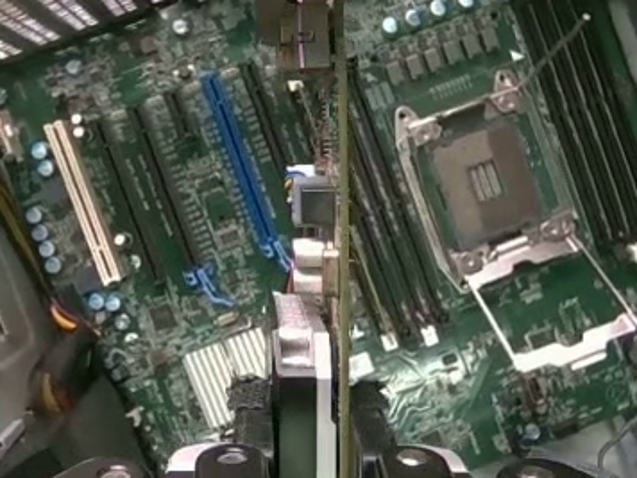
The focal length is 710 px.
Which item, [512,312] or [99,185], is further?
[512,312]

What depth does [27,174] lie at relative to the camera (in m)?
0.352

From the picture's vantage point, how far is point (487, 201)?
0.373m

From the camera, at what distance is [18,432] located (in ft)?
0.908

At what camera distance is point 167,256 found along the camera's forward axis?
36.3 cm

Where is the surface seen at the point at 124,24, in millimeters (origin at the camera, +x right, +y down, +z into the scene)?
(-100, -111, 350)

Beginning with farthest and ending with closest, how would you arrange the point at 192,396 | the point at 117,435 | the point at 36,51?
the point at 192,396, the point at 36,51, the point at 117,435

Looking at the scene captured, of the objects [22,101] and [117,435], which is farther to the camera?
[22,101]

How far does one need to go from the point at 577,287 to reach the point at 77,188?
264 mm

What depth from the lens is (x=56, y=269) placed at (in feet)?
1.156

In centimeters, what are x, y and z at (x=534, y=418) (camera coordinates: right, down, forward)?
(11.4, 9.4, 38.8)

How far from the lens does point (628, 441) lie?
410 millimetres

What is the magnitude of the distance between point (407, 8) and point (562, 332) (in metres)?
0.189

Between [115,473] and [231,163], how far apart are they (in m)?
0.262

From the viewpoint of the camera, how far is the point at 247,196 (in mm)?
356

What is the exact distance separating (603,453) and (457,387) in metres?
0.079

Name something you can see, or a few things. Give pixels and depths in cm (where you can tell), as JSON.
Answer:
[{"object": "motherboard", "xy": [537, 43]}, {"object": "gpu", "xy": [337, 292]}, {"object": "CPU socket", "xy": [485, 174], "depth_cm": 37.3}]

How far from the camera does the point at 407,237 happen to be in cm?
37.0
